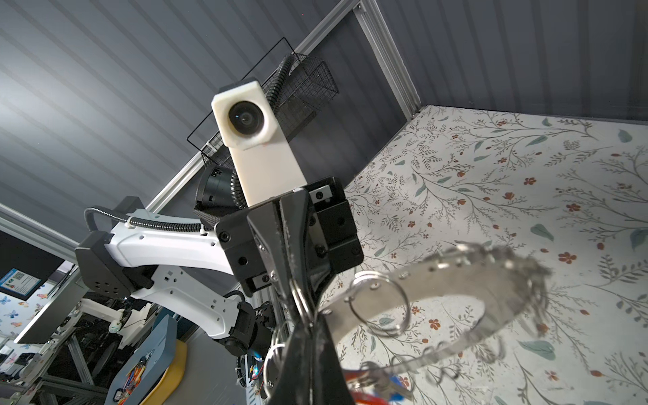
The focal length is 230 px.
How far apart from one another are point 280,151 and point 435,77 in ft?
2.25

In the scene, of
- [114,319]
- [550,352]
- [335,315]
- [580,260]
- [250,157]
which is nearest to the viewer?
[335,315]

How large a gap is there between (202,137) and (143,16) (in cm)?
27.1

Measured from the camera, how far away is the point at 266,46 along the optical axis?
2.014 feet

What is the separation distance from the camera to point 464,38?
1.669ft

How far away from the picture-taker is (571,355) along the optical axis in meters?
0.27

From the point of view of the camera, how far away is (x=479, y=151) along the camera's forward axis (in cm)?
51.1

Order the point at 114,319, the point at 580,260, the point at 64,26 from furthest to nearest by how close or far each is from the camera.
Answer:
1. the point at 114,319
2. the point at 64,26
3. the point at 580,260

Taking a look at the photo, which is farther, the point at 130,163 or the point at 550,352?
the point at 130,163

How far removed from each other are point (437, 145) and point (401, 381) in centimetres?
51.1

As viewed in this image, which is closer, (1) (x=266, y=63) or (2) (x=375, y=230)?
(2) (x=375, y=230)

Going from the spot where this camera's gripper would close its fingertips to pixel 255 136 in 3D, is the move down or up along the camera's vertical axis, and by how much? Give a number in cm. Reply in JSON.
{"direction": "up", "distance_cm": 8.8}

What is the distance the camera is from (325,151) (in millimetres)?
778

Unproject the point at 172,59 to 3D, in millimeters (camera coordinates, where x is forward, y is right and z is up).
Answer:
(560, -344, 318)

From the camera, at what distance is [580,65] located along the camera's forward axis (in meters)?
0.39

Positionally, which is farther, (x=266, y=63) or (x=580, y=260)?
(x=266, y=63)

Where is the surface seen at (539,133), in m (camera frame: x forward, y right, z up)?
(0.446, 0.447, 0.116)

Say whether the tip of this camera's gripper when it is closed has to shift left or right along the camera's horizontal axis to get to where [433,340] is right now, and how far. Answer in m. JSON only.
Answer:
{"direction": "right", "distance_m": 0.193}

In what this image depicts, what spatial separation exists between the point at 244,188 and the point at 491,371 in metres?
0.38

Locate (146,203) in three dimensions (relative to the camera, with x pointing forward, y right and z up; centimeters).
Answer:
(64.9, -47.3, -1.6)

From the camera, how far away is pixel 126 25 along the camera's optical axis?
51.4 cm

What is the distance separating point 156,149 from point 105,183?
6.16 inches

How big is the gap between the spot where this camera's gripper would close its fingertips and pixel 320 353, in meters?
0.02

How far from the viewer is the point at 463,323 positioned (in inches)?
13.67

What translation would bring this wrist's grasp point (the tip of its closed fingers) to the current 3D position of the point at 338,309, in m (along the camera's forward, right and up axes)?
(0.022, 0.015, -0.004)

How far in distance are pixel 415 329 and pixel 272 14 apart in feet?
2.44

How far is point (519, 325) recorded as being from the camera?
30.7 centimetres
